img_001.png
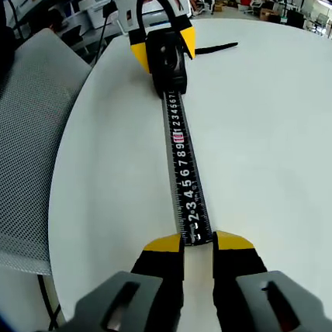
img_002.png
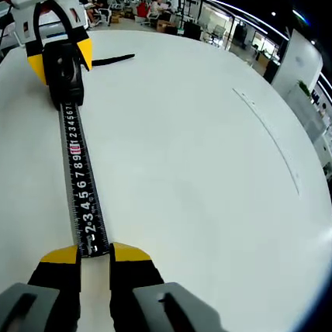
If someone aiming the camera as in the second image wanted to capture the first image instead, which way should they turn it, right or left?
left
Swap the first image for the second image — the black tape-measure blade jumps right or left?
left
